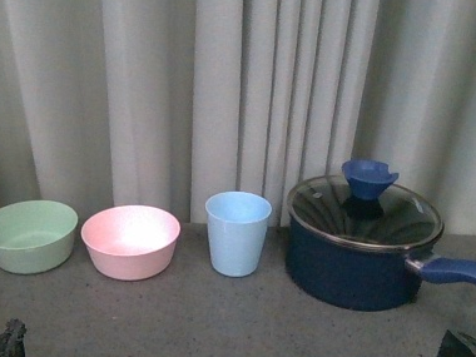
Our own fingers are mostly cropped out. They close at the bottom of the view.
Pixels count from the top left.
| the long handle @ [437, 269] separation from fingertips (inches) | 17.4 |
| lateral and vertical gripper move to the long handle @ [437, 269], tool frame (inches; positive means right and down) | [9.2, 7.9] |
